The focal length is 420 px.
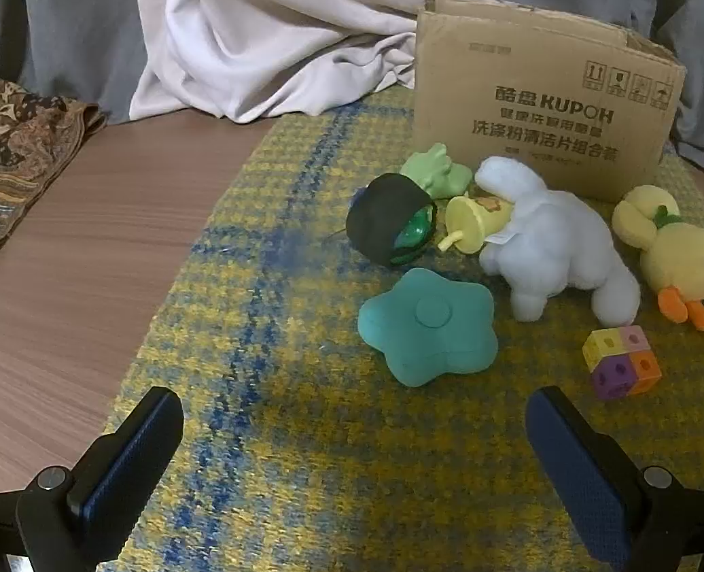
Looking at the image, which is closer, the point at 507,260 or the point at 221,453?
the point at 221,453

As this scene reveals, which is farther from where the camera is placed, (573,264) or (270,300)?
(270,300)

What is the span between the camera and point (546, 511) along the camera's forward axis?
6.72 inches

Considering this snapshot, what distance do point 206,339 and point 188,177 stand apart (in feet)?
0.731

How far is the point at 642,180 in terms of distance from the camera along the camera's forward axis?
1.009 ft

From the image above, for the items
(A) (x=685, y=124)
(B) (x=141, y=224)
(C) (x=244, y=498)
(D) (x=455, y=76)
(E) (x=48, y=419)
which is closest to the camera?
(C) (x=244, y=498)

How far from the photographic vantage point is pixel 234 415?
0.720 feet

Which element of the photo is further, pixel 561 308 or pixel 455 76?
pixel 455 76

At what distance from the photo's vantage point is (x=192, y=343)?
0.838 ft

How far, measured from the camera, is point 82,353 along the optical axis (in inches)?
10.04

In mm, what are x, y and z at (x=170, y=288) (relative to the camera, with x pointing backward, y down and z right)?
(-295, 3, -136)

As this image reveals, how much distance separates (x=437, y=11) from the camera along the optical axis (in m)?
0.374

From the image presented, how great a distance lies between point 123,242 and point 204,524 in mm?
265

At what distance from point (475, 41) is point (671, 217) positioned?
0.670 feet

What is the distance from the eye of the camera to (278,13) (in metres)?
0.425

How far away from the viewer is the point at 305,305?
0.893ft

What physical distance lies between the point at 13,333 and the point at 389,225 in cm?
32.1

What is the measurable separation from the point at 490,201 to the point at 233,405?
0.725 feet

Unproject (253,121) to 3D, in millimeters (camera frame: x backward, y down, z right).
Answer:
(-490, -206, -125)

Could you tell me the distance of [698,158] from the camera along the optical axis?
0.402 meters

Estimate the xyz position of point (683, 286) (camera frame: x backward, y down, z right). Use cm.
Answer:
(-22.2, 0.3, 22.8)

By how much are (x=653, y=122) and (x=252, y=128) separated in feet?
1.421

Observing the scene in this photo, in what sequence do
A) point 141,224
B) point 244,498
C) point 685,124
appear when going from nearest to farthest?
point 244,498, point 141,224, point 685,124
